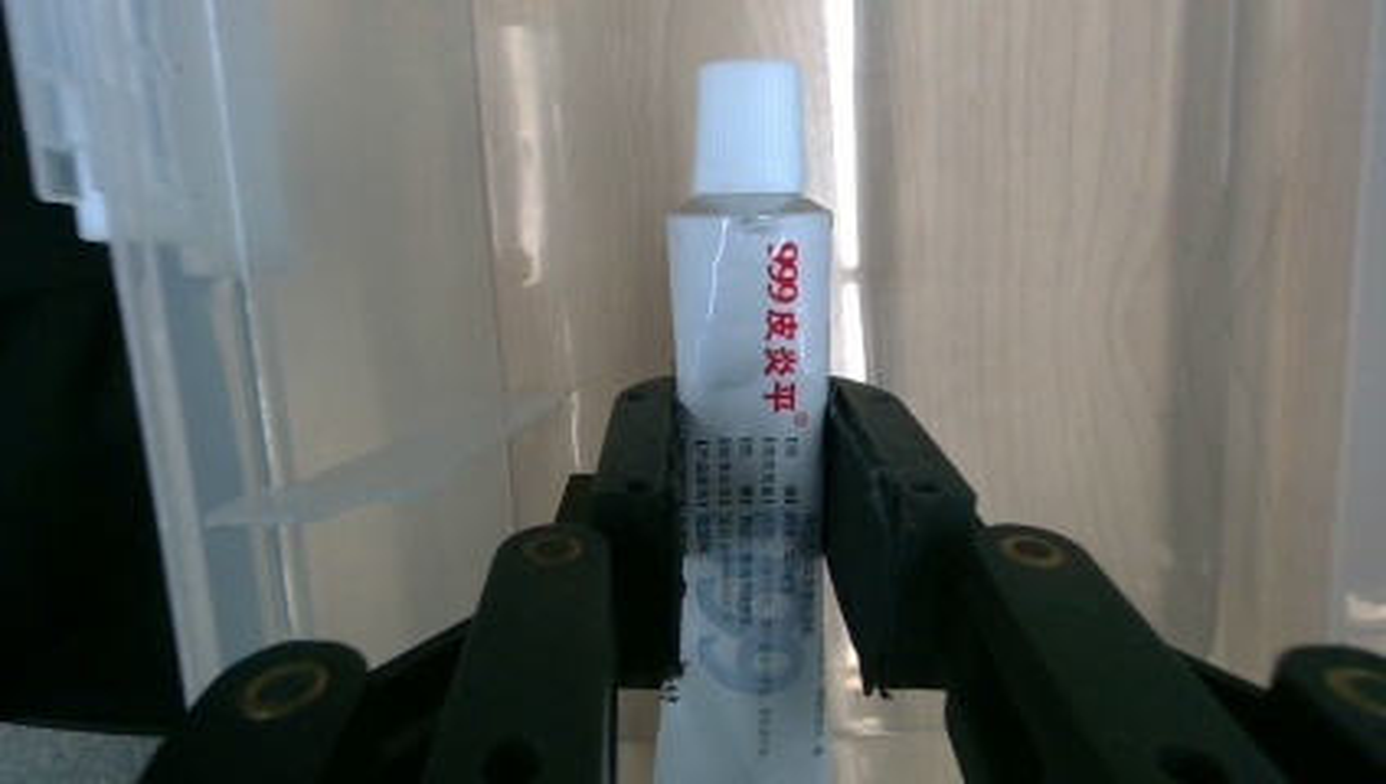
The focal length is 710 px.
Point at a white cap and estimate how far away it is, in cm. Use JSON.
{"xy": [746, 122], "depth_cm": 9.0}
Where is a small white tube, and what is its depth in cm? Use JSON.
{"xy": [746, 393], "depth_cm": 9.1}
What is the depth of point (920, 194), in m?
0.166
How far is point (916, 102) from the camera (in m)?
0.163
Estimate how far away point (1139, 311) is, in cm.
16.9
